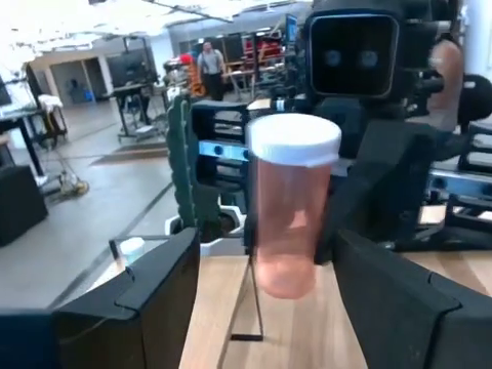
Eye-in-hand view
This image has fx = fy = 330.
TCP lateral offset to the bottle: right: 5 millimetres
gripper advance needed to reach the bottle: 6 millimetres
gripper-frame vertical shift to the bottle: up: 6 millimetres
